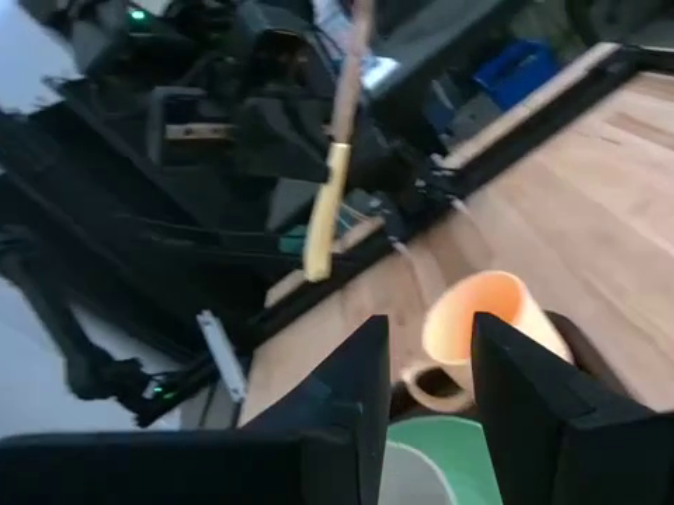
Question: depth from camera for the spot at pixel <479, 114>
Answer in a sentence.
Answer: It's 339.1 centimetres away.

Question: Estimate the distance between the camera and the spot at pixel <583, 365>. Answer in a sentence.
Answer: It's 32.1 centimetres away.

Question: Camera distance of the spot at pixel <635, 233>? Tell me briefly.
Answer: 39.5 centimetres.

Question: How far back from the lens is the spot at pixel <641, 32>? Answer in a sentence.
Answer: I'd say 297.8 centimetres.

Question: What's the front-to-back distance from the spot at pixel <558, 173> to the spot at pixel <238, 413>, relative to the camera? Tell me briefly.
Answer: 12.0 centimetres, approximately.

